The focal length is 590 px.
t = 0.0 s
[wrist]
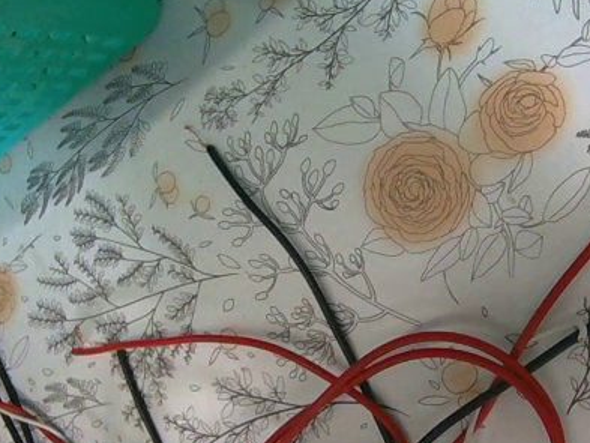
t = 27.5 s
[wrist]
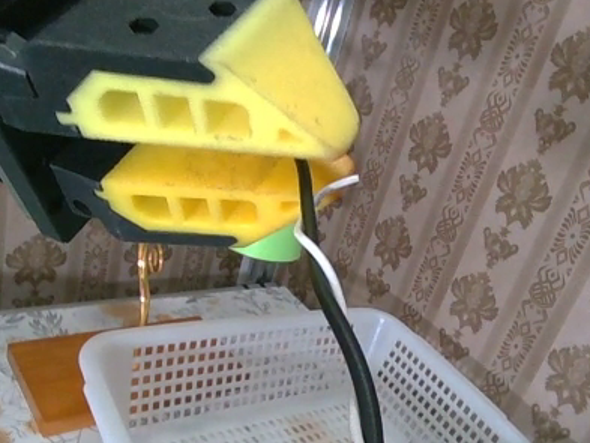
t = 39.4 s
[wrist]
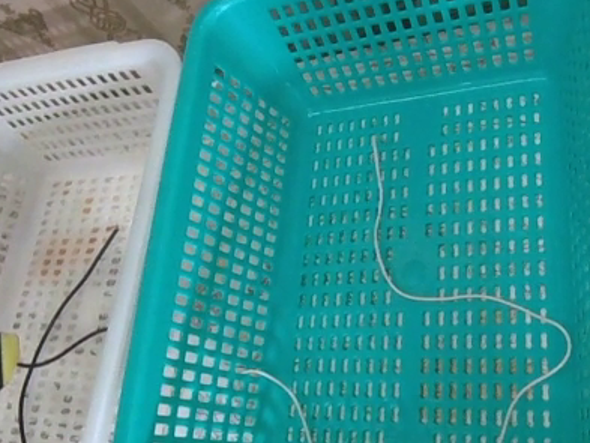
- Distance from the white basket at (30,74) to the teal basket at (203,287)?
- about 23.7 cm
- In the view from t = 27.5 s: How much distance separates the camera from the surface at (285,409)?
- about 62.4 cm
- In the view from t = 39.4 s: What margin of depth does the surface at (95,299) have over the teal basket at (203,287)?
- about 12.9 cm
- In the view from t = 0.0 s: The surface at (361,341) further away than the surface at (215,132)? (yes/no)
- no
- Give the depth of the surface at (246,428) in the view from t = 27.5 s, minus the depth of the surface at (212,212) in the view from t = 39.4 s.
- 20.3 cm
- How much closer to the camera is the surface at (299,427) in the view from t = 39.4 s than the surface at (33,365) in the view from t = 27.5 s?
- 20.8 cm
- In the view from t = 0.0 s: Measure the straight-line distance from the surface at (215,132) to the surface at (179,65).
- about 3.3 cm
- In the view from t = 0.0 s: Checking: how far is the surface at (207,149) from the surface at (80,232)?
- about 8.0 cm
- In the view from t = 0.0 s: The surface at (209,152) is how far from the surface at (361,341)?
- about 9.5 cm
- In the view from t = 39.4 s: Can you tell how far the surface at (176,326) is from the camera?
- about 34.5 cm
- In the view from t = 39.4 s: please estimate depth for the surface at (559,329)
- about 32.4 cm
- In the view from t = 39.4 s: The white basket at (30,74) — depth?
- about 48.0 cm
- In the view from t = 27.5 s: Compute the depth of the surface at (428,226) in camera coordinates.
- about 69.6 cm
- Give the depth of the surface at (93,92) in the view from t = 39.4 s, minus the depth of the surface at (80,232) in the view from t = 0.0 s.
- 20.2 cm
